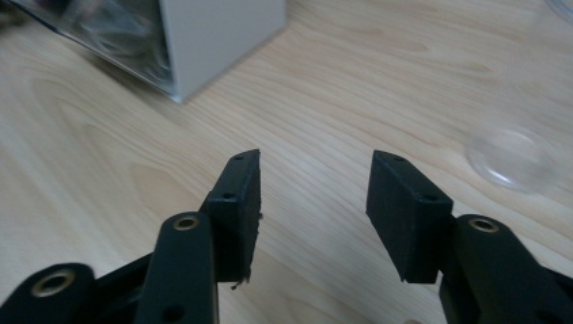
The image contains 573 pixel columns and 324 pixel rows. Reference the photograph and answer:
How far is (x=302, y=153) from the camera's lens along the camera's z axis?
0.187 m

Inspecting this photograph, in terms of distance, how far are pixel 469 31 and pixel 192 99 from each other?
0.242m

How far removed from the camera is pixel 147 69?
19.8 centimetres

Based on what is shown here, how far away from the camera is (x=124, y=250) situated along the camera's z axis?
155mm

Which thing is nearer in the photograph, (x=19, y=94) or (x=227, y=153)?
(x=227, y=153)

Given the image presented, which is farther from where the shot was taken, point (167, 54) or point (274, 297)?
point (167, 54)

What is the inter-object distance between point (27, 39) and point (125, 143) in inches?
7.84

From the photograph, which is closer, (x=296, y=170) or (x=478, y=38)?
(x=296, y=170)

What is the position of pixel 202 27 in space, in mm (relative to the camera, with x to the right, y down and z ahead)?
(-57, -92, 200)

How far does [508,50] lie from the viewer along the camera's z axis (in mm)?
237

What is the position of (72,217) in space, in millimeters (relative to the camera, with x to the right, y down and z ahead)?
(-123, 32, 168)

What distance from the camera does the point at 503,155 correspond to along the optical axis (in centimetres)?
17.8

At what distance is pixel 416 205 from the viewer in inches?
2.81

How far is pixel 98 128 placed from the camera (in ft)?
0.689

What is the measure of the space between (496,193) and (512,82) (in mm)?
101

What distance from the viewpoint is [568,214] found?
6.11 inches

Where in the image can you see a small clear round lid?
(511, 157)

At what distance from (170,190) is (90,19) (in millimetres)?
103
